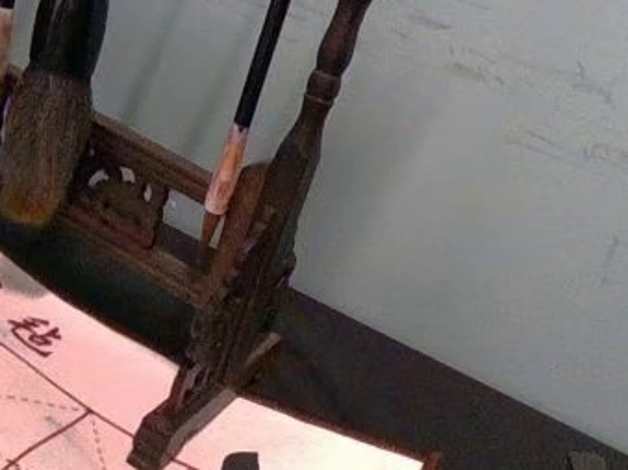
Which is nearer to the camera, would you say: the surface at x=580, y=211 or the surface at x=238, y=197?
surface at x=238, y=197
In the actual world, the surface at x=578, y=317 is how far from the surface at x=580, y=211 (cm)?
6.0
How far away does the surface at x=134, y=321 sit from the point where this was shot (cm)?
37.9
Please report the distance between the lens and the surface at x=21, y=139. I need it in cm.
30.2
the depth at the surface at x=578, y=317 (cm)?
38.8
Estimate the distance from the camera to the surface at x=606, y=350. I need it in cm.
38.7
